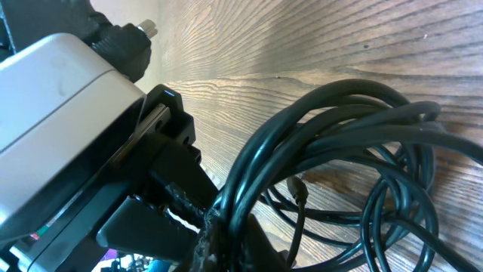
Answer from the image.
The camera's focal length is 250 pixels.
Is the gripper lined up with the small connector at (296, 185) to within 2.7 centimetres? no
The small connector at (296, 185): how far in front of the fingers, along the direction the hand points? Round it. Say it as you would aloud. nine centimetres
